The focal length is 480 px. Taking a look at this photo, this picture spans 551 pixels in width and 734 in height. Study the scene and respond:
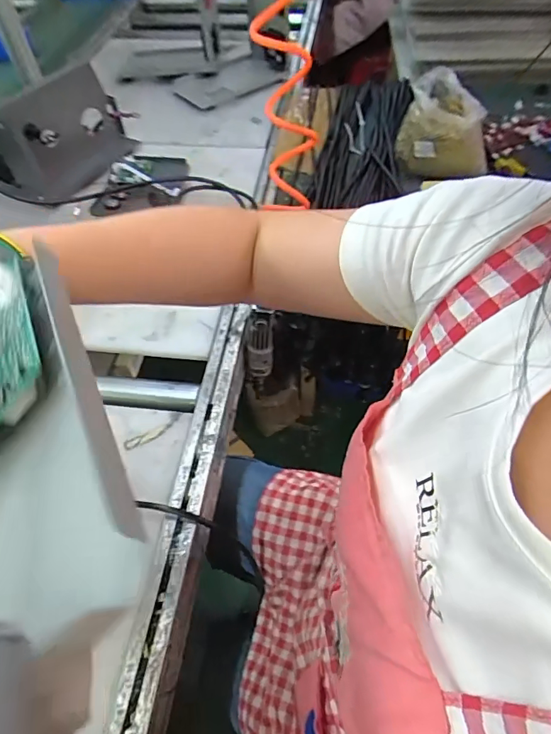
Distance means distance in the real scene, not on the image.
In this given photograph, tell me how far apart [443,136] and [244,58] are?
746 mm

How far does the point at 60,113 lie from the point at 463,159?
2.699 ft

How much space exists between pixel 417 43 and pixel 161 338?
103.7cm

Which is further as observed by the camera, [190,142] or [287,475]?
[190,142]

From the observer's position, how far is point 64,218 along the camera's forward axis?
3.031 feet

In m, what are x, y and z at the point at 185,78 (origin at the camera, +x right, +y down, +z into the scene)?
(-0.238, -0.766, 1.262)

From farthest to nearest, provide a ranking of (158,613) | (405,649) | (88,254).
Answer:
(158,613)
(88,254)
(405,649)

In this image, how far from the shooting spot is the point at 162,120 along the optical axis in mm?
1119

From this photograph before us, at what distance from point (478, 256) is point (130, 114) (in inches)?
40.51

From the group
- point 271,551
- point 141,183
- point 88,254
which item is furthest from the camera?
point 141,183

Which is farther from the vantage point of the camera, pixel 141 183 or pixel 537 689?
pixel 141 183

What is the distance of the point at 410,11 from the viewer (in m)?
1.12

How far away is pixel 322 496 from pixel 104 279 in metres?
0.45

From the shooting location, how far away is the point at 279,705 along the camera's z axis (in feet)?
1.86

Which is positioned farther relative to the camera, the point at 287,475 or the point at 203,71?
the point at 203,71

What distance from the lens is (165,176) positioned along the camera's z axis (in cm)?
95.3

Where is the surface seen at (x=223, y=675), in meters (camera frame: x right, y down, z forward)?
(-0.105, 0.628, 0.965)

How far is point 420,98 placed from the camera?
91.6 centimetres

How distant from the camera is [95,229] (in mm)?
318

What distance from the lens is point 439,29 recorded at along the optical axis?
1.12m

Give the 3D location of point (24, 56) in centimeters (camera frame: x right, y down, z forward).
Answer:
(-63.4, -78.3, 119.8)

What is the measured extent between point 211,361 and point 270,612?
36.5cm

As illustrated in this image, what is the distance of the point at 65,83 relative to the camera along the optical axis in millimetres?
934
